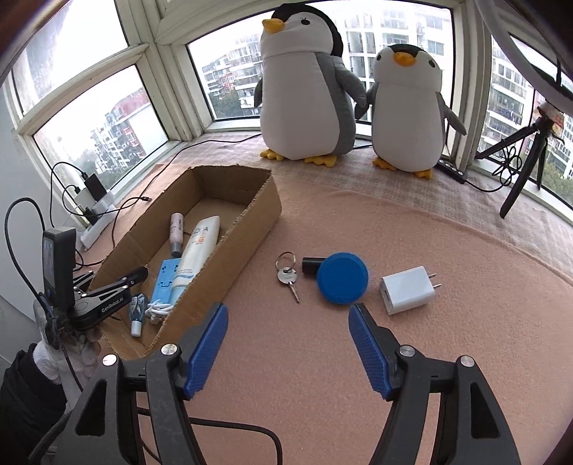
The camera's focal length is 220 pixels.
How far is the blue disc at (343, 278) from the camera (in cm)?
20.7
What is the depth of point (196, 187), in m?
0.337
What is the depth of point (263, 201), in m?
0.239
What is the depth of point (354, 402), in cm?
14.9
